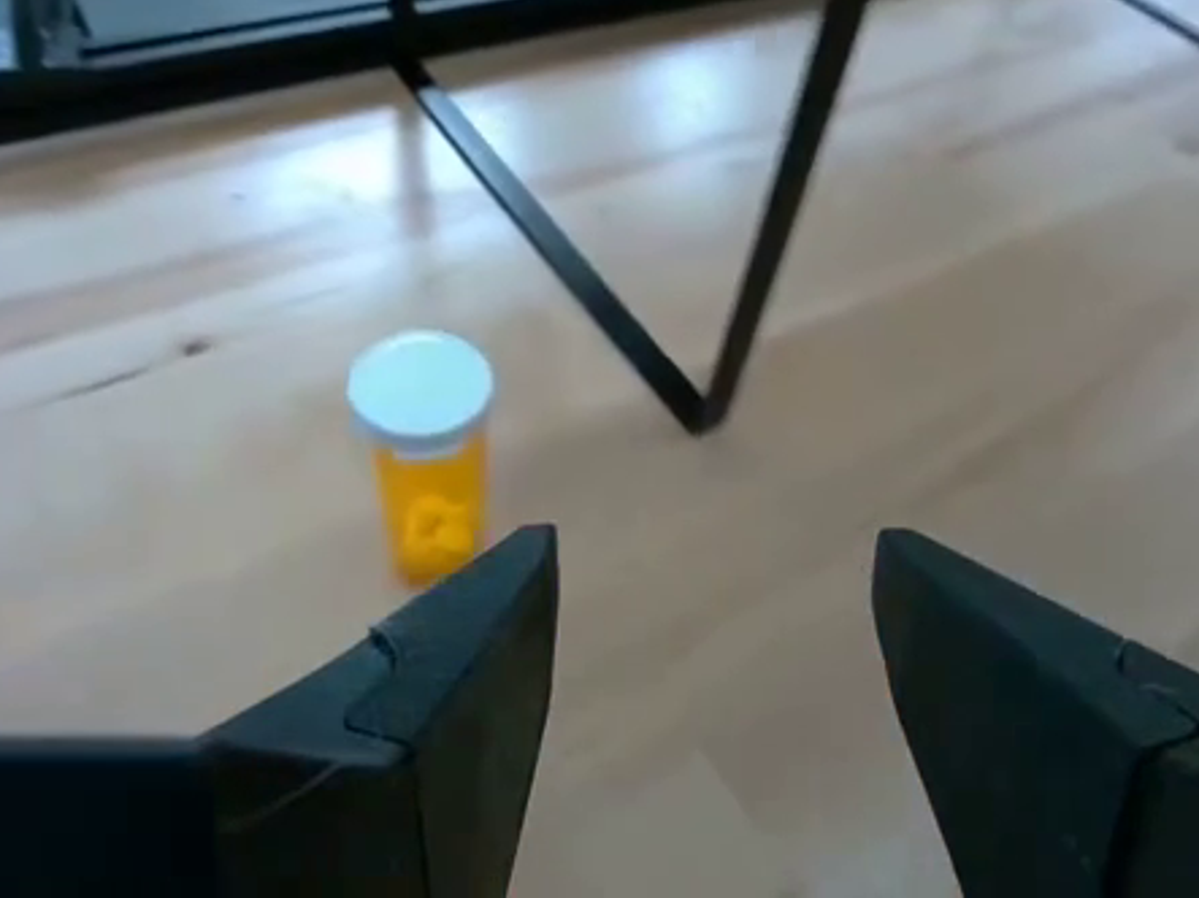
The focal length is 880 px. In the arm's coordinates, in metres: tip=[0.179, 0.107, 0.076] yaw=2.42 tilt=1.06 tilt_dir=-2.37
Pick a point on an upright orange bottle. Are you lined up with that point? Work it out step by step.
Upright orange bottle: pixel (426, 458)
Where the gripper would land if lowered straight down: (638, 800)
Gap right in the image ≈ -0.046 m
Gap up in the image ≈ 0.041 m
Image right, in the arm's axes = (cos(yaw), sin(yaw)) = (cos(2.42), sin(2.42)) = (-0.751, 0.661)
Image up, in the arm's axes = (-sin(yaw), cos(yaw)) = (-0.661, -0.751)
Move = gap right × image right + gap up × image up = -0.046 × (-0.751, 0.661) + 0.041 × (-0.661, -0.751) = (0.007, -0.061) m
Goal = tip + move = (0.179, 0.107) + (0.007, -0.061) = (0.186, 0.046) m
Distance to move = √(0.007² + (-0.061)²) = 0.061 m
Lined up (within 0.02 m)? 0.061 ≥ 0.02, so no
